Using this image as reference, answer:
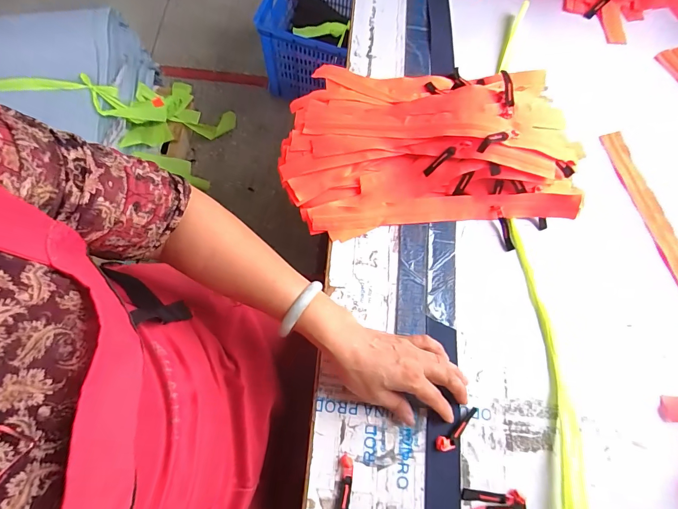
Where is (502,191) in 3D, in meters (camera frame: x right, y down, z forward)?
(0.217, -0.084, 0.472)

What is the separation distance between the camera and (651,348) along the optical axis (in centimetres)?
44.3

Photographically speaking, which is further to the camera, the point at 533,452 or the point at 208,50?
the point at 208,50

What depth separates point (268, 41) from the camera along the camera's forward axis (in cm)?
118.2

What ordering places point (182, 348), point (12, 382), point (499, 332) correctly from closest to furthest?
point (12, 382) < point (182, 348) < point (499, 332)

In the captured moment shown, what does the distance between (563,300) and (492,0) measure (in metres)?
0.54

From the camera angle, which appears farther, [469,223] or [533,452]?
[469,223]

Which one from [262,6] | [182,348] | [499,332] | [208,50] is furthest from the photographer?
[208,50]

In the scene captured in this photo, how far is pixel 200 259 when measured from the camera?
352mm

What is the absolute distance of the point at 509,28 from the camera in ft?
2.05

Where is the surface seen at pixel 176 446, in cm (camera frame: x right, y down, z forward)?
(-14.3, 16.9, 31.2)

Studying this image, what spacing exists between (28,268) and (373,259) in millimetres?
339

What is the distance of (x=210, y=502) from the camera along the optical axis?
0.35 metres

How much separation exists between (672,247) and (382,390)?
1.474ft

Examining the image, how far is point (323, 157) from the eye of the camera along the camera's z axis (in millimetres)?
476

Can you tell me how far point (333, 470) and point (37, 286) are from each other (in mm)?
323

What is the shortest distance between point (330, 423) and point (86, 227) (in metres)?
0.30

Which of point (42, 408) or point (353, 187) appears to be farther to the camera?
point (353, 187)

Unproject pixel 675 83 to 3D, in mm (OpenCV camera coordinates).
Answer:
(545, -277, 574)

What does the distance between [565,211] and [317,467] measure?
0.44 metres

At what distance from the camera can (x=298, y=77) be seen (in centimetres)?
129.5

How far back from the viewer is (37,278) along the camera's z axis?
0.21 metres

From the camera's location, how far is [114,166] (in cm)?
28.8
